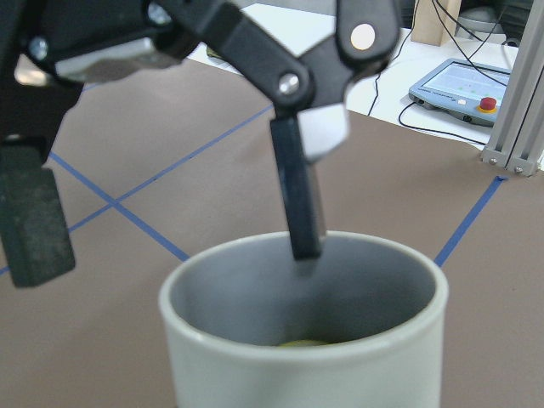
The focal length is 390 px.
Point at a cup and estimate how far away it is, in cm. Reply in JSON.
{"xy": [369, 299], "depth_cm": 15.1}
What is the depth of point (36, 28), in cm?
13.3
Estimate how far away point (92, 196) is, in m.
0.577
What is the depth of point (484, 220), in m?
0.471
